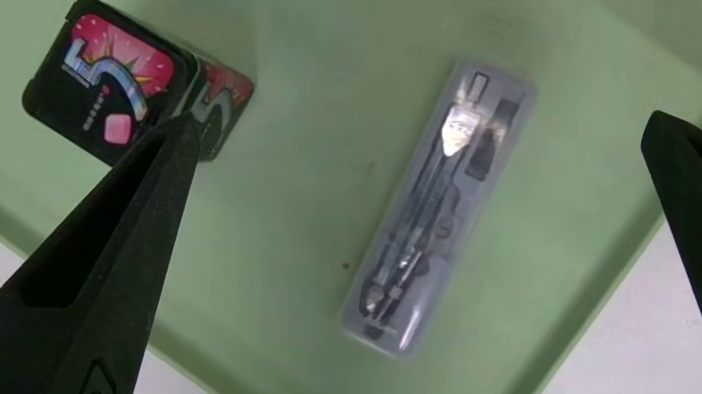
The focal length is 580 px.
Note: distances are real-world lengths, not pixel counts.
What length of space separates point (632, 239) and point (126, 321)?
214 millimetres

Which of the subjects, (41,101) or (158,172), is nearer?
(158,172)

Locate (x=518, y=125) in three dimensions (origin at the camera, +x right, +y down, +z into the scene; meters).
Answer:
(0.067, -0.028, 0.227)

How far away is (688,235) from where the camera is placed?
0.10 meters

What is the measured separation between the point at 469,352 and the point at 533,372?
0.03 metres

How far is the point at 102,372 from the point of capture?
3.08 inches

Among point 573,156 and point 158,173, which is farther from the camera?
point 573,156

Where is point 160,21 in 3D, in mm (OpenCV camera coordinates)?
(-83, -77, 252)

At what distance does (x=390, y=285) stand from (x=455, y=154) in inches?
2.33

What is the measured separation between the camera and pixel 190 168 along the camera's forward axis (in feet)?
0.38

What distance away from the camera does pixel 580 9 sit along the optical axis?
0.767 feet

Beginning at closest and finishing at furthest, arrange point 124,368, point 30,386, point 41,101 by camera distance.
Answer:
point 30,386, point 124,368, point 41,101

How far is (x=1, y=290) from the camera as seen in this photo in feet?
0.25

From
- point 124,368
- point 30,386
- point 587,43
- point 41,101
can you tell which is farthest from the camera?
point 587,43

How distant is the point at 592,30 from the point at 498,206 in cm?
8.3

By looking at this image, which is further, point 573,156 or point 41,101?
point 573,156

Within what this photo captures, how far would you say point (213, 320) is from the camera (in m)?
0.26

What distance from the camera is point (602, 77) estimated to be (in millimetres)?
236

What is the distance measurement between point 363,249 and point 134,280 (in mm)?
169

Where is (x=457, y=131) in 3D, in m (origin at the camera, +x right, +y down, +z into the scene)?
(0.043, -0.026, 0.230)

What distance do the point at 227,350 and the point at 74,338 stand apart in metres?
0.20

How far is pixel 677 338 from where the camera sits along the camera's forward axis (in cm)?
24.5

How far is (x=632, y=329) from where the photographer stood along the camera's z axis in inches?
9.68
